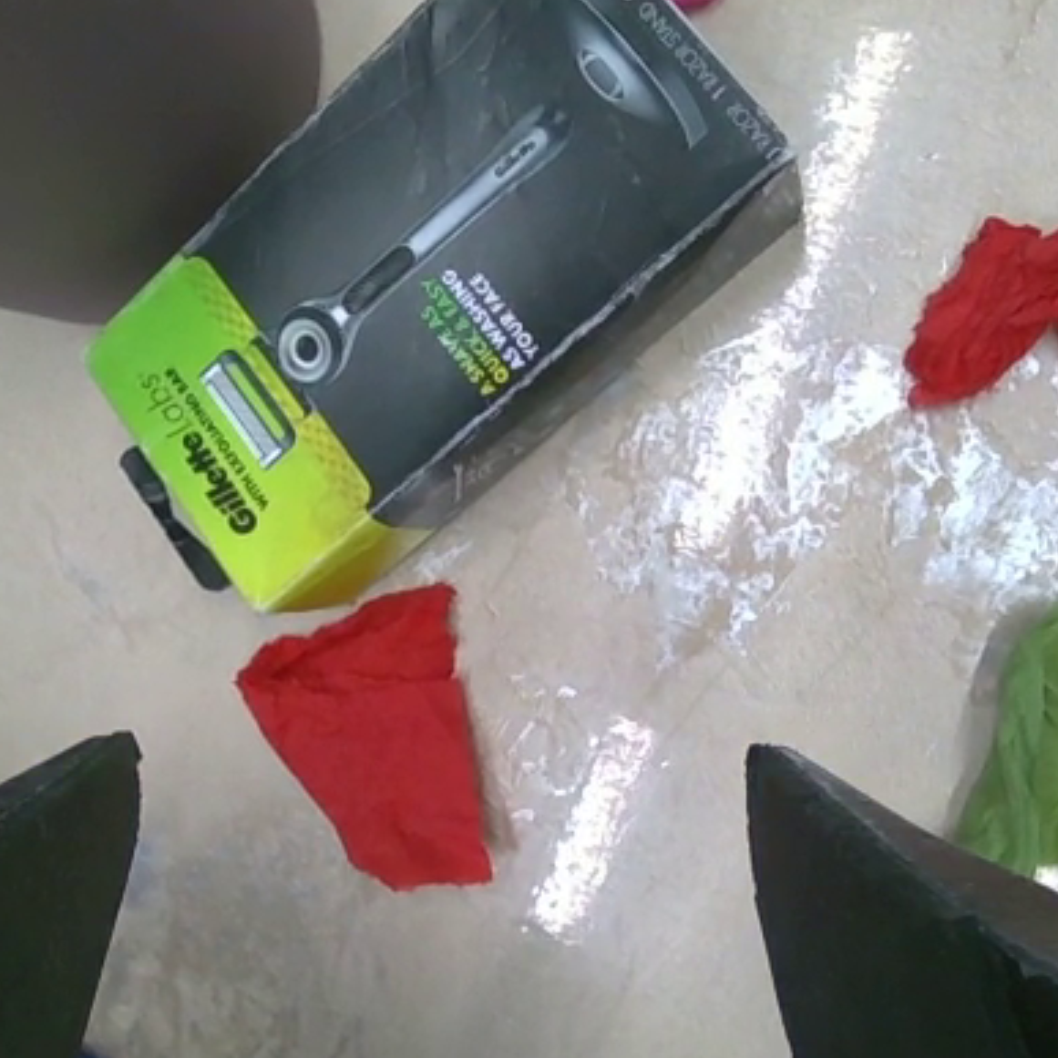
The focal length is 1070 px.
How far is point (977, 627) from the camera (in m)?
0.287
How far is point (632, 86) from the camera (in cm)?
25.9
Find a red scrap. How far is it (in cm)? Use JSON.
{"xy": [375, 734], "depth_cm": 33.0}
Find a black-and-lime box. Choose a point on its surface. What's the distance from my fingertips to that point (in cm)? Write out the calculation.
Where the fingertips would meet: at (437, 764), depth: about 14.8 cm
Black-and-lime box: at (455, 263), depth: about 27.5 cm
Forward = object depth - fingertip depth = 27.5 - 14.8 = 12.7 cm
Right of the fingertips: about -0.2 cm
Down from the fingertips: about -10.8 cm
Straight-line distance = sqrt(forward^2 + right^2 + down^2) = sqrt(12.7^2 + (-0.2)^2 + (-10.8)^2) = 16.7 cm
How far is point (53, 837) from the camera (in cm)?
11.7
